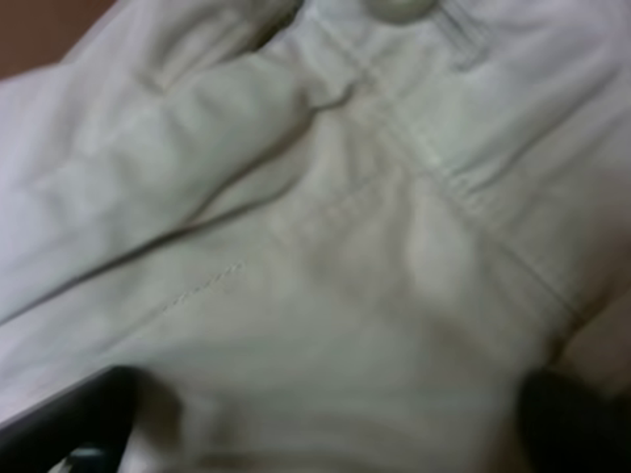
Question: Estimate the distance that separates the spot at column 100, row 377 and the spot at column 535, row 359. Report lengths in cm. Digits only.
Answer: 9.1

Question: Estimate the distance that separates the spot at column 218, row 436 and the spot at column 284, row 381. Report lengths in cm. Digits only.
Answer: 2.1

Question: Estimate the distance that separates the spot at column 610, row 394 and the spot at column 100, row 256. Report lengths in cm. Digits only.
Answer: 12.2

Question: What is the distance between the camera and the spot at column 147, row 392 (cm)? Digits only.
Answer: 10.1

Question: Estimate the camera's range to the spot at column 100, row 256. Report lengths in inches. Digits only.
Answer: 4.4

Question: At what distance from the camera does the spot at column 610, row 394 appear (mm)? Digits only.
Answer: 85

